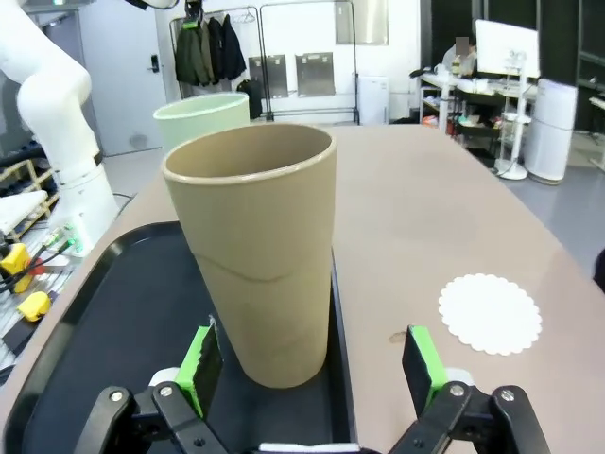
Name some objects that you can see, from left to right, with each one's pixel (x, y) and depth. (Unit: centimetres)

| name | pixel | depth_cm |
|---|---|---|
| black tray | [137, 314] | 29.0 |
| hanging jacket | [190, 69] | 325.6 |
| light green cup | [191, 118] | 24.5 |
| hanging jacket | [206, 57] | 316.4 |
| hanging jacket | [215, 28] | 302.3 |
| hanging jacket | [233, 63] | 329.2 |
| black backpack | [252, 88] | 348.7 |
| brown cup | [254, 205] | 13.1 |
| white desk | [415, 212] | 40.8 |
| white scalloped coaster | [491, 314] | 26.0 |
| white desk | [495, 87] | 232.7 |
| white monitor | [496, 42] | 198.7 |
| white air purifier | [546, 148] | 221.9 |

